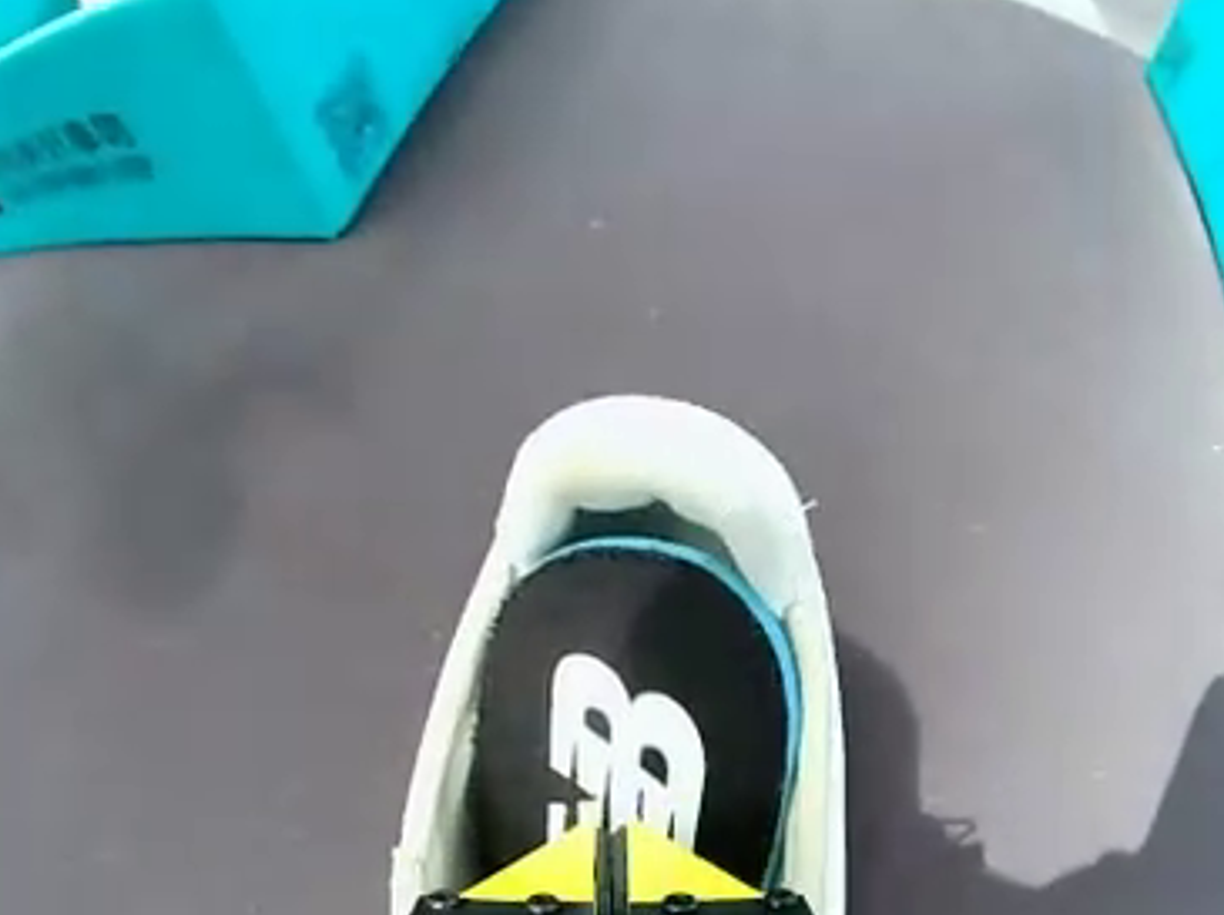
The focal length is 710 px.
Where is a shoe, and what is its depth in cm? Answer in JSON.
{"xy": [638, 672], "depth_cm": 11.1}
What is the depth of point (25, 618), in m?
0.224
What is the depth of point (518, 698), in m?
0.118
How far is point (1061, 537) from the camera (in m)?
0.207
